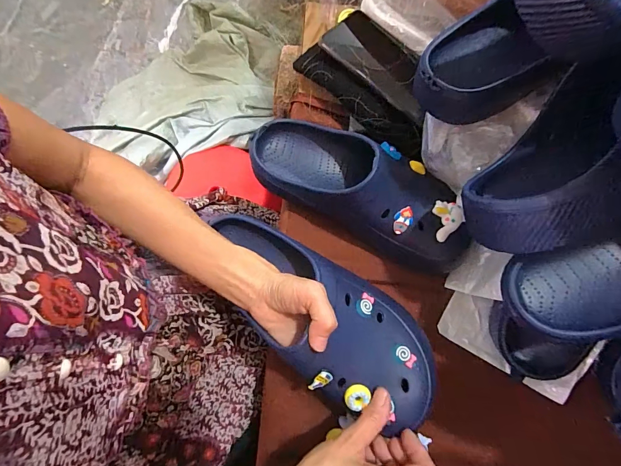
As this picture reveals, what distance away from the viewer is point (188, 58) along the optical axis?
40.63 inches

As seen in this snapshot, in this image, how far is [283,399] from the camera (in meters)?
0.396

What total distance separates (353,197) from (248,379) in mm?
280

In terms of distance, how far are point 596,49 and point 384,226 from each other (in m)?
0.221

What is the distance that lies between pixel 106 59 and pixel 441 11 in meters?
1.287

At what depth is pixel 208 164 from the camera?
89.5 cm

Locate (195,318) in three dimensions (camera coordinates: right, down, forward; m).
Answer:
(-0.140, 0.104, 0.436)

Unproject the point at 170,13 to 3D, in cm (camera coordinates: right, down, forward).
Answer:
(-52.7, -82.5, 134.6)

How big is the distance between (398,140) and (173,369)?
35.9 centimetres

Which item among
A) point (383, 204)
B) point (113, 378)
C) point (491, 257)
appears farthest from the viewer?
point (491, 257)

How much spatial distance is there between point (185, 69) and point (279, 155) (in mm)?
791

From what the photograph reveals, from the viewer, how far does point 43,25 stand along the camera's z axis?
1.354 metres

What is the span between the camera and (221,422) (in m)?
0.444

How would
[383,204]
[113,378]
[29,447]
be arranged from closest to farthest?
[29,447]
[113,378]
[383,204]

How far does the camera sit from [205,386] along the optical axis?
0.469 m

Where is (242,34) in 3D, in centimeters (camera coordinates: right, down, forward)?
(-19.6, -57.4, 103.4)

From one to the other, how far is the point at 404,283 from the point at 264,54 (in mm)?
875

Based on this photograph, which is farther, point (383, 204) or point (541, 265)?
point (383, 204)

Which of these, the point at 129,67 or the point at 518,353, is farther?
the point at 129,67

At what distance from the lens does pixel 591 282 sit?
0.953ft

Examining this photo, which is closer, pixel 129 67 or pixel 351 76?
pixel 351 76

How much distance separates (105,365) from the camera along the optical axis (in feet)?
0.924

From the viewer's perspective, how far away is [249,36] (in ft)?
3.411
